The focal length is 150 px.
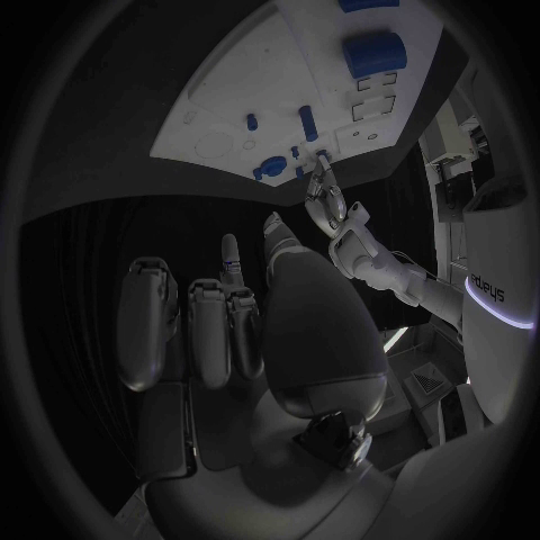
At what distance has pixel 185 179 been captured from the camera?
275 millimetres

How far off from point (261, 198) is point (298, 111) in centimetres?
43.2

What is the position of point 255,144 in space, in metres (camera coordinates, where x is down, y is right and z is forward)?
(-0.177, -0.019, 0.233)

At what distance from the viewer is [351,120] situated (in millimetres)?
192

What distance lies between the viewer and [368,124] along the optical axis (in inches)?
7.39

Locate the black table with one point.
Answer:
(101,125)

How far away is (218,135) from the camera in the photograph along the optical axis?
18.5 cm

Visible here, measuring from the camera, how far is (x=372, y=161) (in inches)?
14.53

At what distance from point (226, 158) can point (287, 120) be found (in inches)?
5.11

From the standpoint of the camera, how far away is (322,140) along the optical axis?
242mm

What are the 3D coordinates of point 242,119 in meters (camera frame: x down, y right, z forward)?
(-0.152, -0.031, 0.154)

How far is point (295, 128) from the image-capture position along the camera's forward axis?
19.1 centimetres

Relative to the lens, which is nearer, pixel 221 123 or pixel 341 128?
pixel 221 123

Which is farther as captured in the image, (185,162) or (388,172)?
(388,172)

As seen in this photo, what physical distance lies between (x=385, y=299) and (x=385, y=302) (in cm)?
1.8

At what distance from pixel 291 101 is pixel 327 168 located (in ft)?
0.59

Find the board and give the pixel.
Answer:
[225, 95]

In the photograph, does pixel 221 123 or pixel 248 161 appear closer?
pixel 221 123

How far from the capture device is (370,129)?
0.663 ft
